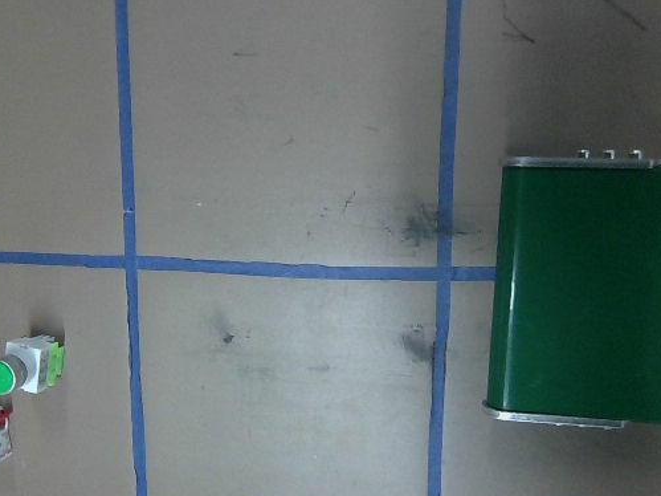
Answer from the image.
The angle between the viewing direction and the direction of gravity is 10°.
